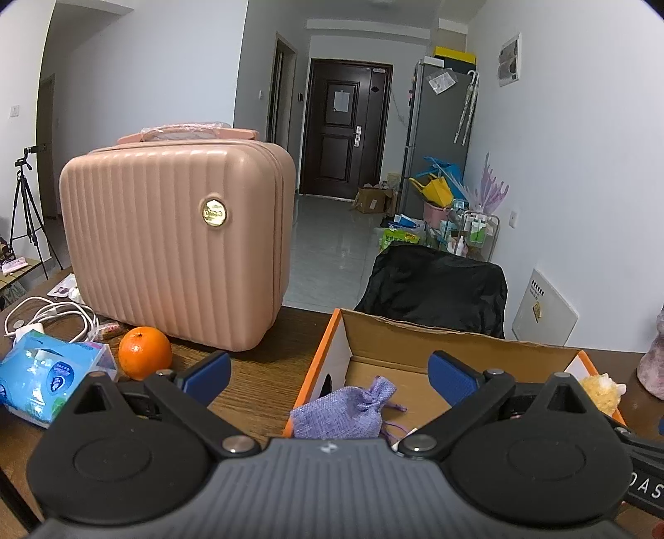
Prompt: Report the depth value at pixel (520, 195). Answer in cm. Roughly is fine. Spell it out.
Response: One hundred forty-four centimetres.

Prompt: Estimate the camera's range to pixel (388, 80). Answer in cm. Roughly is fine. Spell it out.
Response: Three hundred seventy-seven centimetres.

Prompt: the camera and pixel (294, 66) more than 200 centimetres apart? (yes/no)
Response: Yes.

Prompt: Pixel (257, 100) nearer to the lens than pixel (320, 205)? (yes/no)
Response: Yes.

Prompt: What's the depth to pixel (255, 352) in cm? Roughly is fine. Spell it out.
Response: Thirty-seven centimetres.

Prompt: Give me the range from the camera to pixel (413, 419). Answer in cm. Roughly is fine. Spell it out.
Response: Twenty-nine centimetres.

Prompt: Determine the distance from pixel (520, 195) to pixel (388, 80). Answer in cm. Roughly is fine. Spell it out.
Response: Three hundred thirty-five centimetres.

